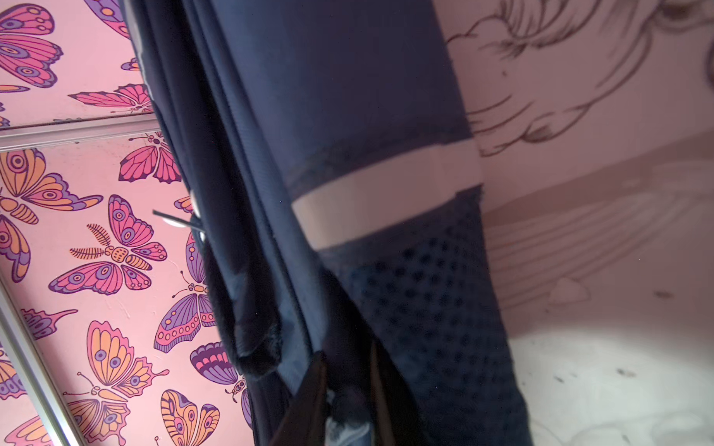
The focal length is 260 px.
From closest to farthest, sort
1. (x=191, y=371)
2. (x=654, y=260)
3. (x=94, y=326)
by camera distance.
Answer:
(x=654, y=260), (x=94, y=326), (x=191, y=371)

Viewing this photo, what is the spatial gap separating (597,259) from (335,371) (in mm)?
81

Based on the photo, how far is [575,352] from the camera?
8.4 centimetres

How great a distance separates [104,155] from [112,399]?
518 millimetres

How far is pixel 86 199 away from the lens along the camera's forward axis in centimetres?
55.2

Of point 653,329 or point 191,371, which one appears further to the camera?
point 191,371

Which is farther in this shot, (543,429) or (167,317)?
(167,317)

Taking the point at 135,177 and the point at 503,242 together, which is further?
the point at 135,177

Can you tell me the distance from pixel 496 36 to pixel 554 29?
0.01 meters

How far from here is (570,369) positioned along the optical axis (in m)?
0.09

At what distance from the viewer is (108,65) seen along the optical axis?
392 mm

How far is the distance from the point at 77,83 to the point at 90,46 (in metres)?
0.12

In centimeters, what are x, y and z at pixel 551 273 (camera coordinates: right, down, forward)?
(5.8, 1.4, 8.1)

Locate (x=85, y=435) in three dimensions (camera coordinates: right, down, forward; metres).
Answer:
(-0.587, 0.430, 0.553)

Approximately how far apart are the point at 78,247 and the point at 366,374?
2.493 feet

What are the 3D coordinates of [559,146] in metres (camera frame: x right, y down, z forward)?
(0.052, -0.019, 0.070)

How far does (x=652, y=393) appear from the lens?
0.07 m

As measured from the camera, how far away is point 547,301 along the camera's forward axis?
0.09m

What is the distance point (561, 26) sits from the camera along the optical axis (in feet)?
0.20

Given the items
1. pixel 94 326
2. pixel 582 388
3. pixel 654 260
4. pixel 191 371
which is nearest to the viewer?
pixel 654 260

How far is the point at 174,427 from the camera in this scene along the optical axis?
0.65m

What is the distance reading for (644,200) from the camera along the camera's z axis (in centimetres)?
6.1

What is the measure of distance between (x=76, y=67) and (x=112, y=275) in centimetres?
41.1
